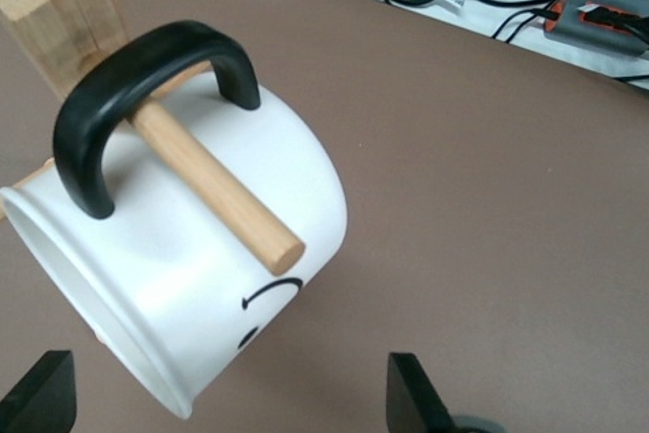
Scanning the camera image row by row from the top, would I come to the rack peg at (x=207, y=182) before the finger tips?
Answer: Yes.
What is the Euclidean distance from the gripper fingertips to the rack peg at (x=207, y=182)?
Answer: Distance is 78 mm.
